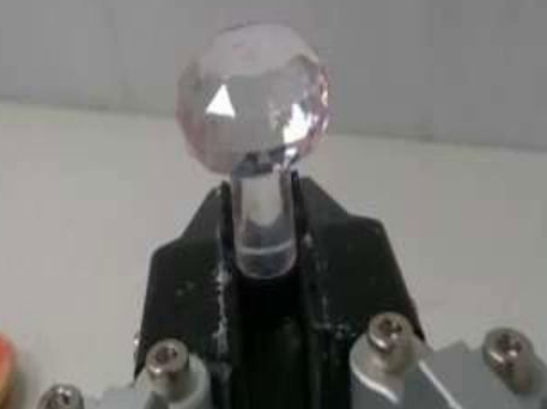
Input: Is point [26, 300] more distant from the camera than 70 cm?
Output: No
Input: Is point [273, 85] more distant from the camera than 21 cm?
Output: No
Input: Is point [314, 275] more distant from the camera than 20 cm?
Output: No
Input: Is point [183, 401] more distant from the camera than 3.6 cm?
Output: Yes
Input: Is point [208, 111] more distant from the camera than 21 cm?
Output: No
